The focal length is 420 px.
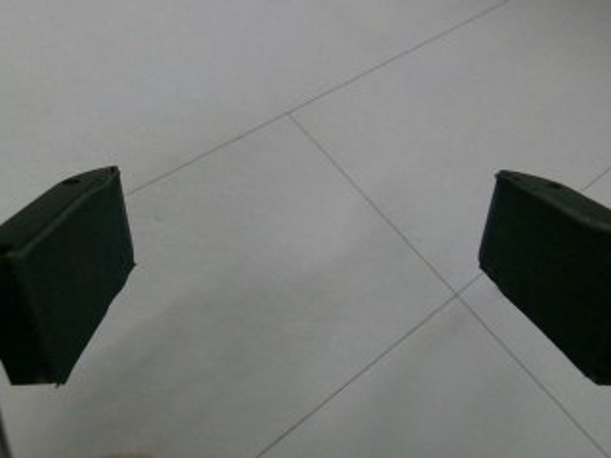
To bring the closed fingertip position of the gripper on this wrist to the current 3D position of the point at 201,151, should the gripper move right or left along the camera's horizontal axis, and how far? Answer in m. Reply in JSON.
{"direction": "left", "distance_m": 0.037}

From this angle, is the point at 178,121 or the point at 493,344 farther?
the point at 178,121

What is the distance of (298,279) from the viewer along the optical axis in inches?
5.36

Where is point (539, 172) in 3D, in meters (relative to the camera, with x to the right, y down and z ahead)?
(0.092, -0.022, 0.168)

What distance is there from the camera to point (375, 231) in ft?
0.485

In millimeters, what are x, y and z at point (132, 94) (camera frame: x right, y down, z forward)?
(-71, -55, 165)

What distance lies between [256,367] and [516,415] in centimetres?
7.8

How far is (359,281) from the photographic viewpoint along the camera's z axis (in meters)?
0.139

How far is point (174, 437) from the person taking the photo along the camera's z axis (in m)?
0.111

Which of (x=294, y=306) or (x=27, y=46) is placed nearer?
(x=294, y=306)

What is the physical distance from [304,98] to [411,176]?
0.055m

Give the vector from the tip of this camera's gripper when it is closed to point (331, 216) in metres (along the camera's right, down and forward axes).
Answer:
(0.011, 0.000, 0.041)

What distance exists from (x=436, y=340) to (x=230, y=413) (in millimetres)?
67

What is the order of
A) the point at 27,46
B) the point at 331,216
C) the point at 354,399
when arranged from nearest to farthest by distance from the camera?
the point at 354,399
the point at 331,216
the point at 27,46

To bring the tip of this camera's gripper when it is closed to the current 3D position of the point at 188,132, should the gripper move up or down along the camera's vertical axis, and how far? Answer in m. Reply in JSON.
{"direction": "up", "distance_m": 0.033}

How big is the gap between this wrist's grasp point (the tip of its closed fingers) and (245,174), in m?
0.051

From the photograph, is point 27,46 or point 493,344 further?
point 27,46

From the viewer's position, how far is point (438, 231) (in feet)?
0.495

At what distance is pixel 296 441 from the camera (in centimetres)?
11.4

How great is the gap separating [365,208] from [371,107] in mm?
49

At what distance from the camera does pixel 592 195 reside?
0.166 m

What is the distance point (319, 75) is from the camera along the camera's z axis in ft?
0.592

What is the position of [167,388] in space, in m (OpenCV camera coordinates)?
(-0.040, 0.046, 0.116)

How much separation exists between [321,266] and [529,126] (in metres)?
0.112

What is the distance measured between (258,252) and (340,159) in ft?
0.166

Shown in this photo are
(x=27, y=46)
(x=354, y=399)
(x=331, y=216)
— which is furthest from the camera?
(x=27, y=46)

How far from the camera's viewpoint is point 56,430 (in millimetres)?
108
